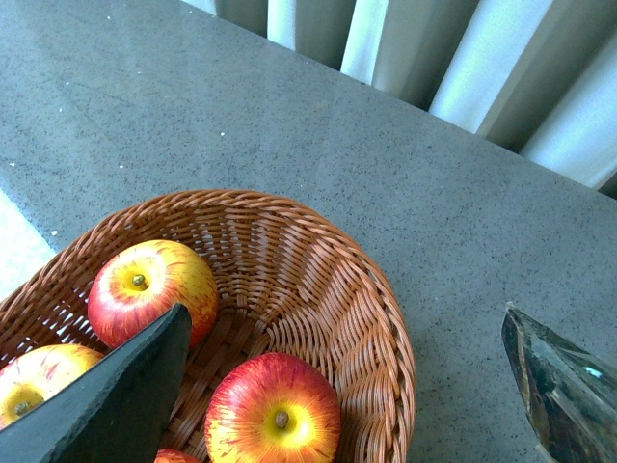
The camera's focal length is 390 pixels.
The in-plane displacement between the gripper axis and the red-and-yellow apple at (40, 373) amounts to 0.15 m to the left and 0.09 m down.
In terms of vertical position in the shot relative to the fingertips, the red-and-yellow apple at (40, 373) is further down.
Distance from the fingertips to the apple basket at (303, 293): 0.18 m.
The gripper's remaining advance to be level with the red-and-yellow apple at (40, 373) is 0.06 m.
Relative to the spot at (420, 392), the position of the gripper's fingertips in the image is higher.
